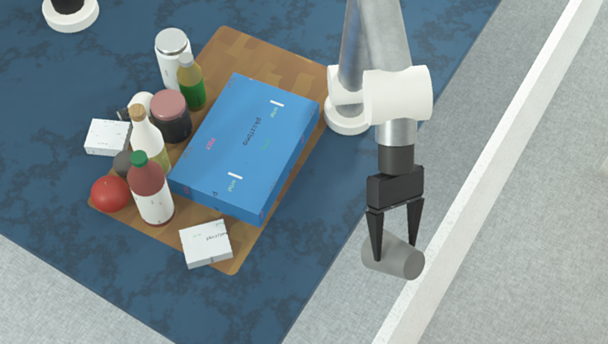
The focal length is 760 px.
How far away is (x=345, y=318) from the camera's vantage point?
214.4 centimetres

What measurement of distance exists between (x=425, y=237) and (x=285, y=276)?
2.998 ft

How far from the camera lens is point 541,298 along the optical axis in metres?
2.172

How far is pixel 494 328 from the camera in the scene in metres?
2.127

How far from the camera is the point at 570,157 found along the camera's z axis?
7.931ft

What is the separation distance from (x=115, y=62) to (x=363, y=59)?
0.636m

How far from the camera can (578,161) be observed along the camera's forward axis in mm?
2409

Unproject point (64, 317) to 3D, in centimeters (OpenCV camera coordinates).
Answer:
(-67.8, 41.1, 215.0)

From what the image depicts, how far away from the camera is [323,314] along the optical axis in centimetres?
215.1

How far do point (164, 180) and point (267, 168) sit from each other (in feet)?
0.696

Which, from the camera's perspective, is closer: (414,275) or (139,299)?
(414,275)

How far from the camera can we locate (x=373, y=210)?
3.796ft

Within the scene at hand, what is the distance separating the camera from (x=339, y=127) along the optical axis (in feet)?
5.245

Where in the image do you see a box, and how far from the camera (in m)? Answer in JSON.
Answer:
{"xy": [206, 244], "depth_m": 1.457}

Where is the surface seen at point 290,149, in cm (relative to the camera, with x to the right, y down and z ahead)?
(-2.7, -4.5, 153.1)

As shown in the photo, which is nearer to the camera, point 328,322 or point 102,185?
point 102,185

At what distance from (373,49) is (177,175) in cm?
54.8

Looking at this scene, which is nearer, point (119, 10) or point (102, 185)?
point (102, 185)
